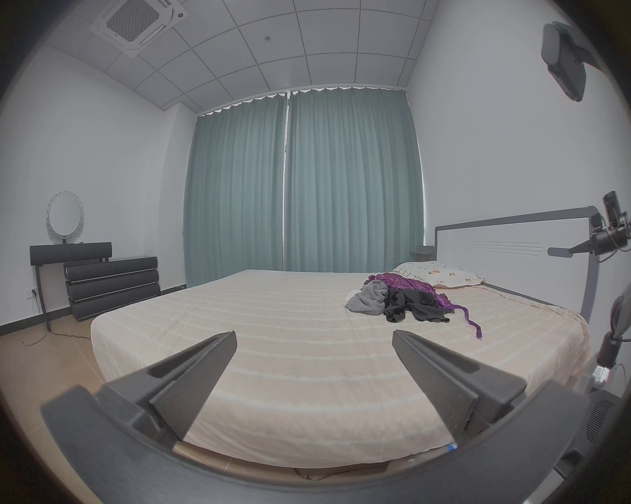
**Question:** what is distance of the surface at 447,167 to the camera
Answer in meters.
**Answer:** 1.231 m

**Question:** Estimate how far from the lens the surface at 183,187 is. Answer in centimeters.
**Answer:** 212.0 cm

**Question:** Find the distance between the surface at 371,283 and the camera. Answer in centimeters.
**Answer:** 72.9 cm

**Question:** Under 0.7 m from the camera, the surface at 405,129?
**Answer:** no

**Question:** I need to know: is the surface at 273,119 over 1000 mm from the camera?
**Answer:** yes

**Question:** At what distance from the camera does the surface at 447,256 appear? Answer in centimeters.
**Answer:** 129.7 cm

